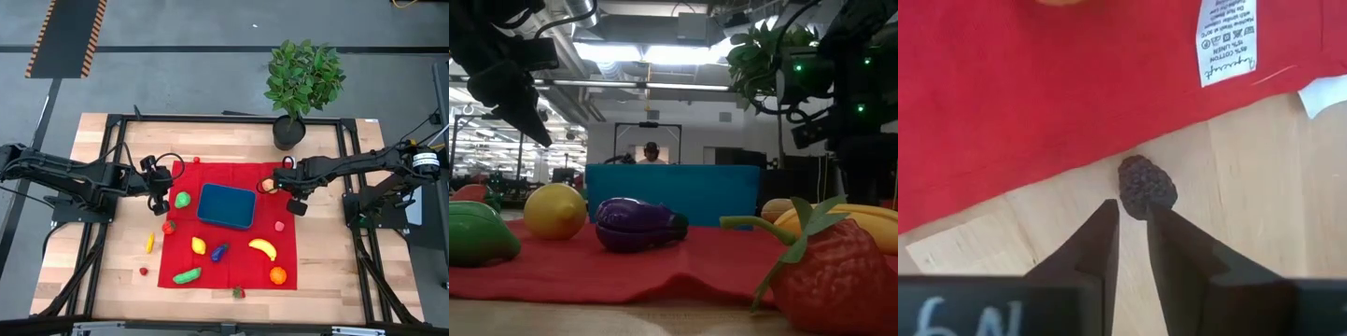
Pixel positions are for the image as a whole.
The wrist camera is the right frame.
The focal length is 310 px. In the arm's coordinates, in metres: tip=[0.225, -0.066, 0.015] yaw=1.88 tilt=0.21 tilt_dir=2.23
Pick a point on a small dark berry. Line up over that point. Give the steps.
Small dark berry: pixel (1146, 186)
Spot straight below the gripper: (1124, 204)
Gap right in the picture ≈ 0.010 m
Gap up in the picture ≈ 0.007 m
Picture right, in the arm's axes = (cos(yaw), sin(yaw)) = (cos(1.88), sin(1.88)) = (-0.304, 0.953)
Picture up, in the arm's axes = (-sin(yaw), cos(yaw)) = (-0.953, -0.304)
Move = gap right × picture right + gap up × picture up = 0.010 × (-0.304, 0.953) + 0.007 × (-0.953, -0.304) = (-0.010, 0.007) m
New position = tip + move = (0.225, -0.066) + (-0.010, 0.007) = (0.215, -0.059) m
Length of the move = √((-0.010)² + 0.007²) = 0.012 m
Lined up before the move (within 0.02 m)? 0.012 < 0.02, so yes
